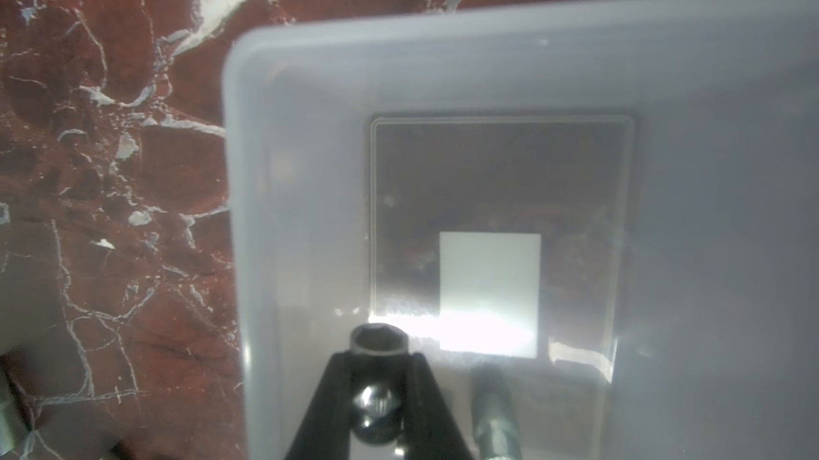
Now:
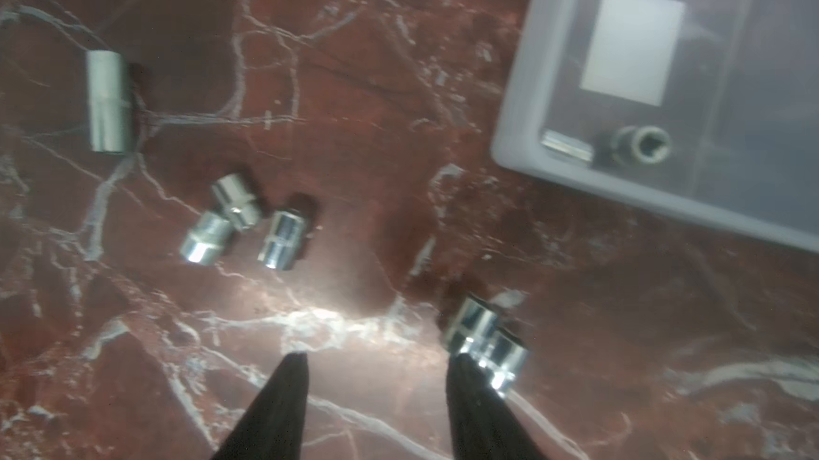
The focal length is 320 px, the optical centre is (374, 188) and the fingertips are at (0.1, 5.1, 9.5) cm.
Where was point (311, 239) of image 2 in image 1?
out of view
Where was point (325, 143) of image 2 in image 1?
[169, 411]
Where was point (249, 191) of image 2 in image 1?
out of view
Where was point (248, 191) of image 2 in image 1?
out of view
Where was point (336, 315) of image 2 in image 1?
out of view
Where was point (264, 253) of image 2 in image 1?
out of view
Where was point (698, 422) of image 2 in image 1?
out of view
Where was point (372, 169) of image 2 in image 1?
[214, 431]
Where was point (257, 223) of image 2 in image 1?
out of view
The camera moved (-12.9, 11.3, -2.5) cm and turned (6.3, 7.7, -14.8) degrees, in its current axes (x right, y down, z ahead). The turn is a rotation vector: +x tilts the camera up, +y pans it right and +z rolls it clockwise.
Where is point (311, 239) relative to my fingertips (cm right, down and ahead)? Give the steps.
Same point in image 1: out of view, so can't triangulate
Depth by eye: about 16.4 cm
Right of the camera: about -3.3 cm
Down from the camera: about 2.4 cm
From the fingertips = (right, down, depth) - fingertips = (-3.3, 2.4, 16.4) - (0.1, 5.1, 9.5) = (-3.4, -2.7, 6.9) cm
Is that point where the fingertips would close? no
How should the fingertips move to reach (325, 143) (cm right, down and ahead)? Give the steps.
Same point in image 1: (169, 411)
Lens distortion: small
With the camera's turn undone = (169, 411) rotated by (-6.3, -7.7, 14.8) degrees = (11, 419)
Parallax in x = 11 - 325 = -314 px
Pixels from centre = 11 - 374 = -363 px
Depth = (focal length * move right - pixels from centre * move ahead) / parallax = (320 * (-12.9) - (-363) * (-2.5)) / (-314) = (-4128 - 907.5) / (-314) = -5035.5 / (-314) = 16.0 cm
Right of the camera: about -2.5 cm
Down from the camera: about -2.1 cm
From the fingertips = (right, down, depth) - fingertips = (-2.5, -2.1, 16.0) - (0.1, 5.1, 9.5) = (-2.6, -7.2, 6.5) cm
Is that point where the fingertips would close? no
